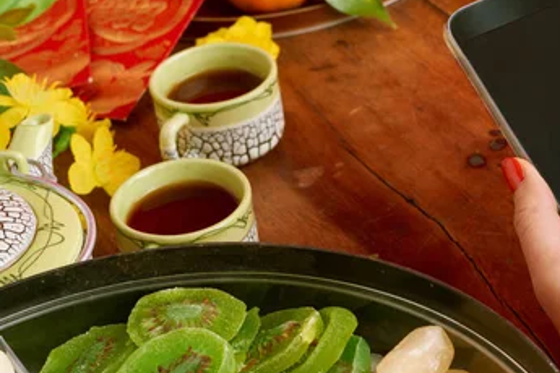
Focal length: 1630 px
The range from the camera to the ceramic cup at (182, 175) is 707 mm.
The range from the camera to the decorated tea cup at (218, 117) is 742 mm.
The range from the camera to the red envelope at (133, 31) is 837 mm.
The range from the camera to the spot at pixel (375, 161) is 767 mm.
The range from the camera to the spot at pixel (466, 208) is 740 mm.
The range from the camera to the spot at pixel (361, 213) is 740 mm.
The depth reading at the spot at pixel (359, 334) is 631 mm.
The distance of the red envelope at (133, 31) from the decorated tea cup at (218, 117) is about 124 mm.
